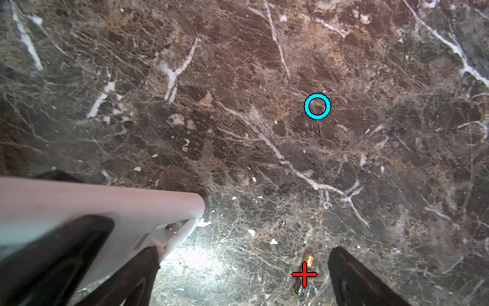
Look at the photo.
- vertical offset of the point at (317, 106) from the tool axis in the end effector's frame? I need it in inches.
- 1.9 in up
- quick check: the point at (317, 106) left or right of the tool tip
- right
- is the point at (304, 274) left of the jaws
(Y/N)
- N
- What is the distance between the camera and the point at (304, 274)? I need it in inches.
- 7.6 in
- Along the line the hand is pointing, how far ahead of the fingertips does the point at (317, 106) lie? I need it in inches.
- 5.7 in
